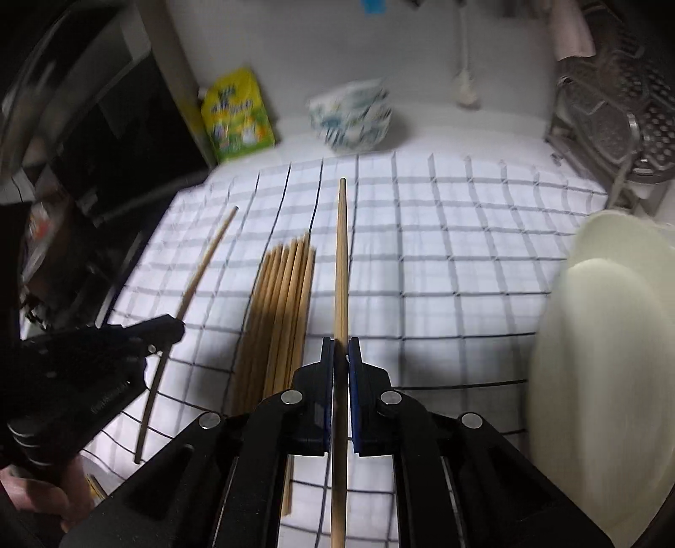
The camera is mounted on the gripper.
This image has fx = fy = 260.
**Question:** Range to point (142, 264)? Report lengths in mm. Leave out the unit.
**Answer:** 301

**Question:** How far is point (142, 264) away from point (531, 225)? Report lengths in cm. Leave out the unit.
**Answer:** 51.0

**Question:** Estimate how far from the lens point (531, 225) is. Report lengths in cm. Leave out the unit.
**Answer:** 22.6

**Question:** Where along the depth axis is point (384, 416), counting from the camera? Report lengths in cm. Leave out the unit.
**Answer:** 7.4

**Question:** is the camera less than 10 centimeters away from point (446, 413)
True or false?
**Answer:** false

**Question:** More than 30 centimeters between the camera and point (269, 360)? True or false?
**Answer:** false

